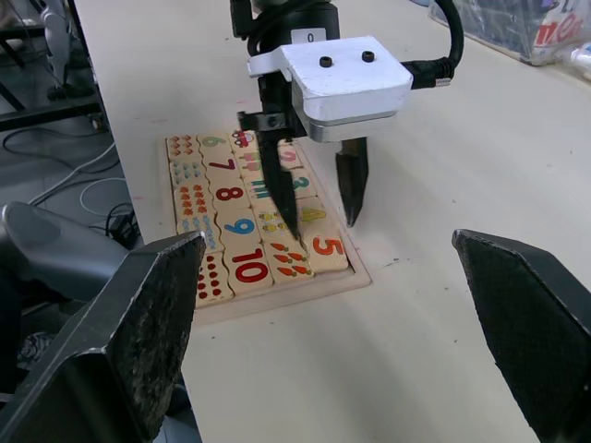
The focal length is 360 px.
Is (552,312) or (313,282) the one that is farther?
(313,282)

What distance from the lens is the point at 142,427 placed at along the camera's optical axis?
2.53 inches

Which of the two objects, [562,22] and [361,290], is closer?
[361,290]

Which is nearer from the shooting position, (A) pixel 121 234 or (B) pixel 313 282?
(B) pixel 313 282

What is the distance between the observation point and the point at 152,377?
0.067m

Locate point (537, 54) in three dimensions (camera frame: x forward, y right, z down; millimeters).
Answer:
(510, 350, -239)

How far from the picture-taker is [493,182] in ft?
1.071

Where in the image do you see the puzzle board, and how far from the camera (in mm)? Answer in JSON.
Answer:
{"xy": [277, 287], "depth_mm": 232}

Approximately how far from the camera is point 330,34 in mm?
202

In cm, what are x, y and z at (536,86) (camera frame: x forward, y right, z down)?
(48.0, 32.8, -18.2)

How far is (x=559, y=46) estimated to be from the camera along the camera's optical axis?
19.83 inches

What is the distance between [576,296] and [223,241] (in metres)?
0.215

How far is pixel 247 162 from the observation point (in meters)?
0.315

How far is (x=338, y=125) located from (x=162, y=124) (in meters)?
0.259

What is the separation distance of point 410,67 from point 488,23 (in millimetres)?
512

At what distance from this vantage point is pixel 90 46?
1.515 feet

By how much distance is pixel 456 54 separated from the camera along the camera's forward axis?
17.0cm

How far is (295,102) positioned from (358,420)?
162mm
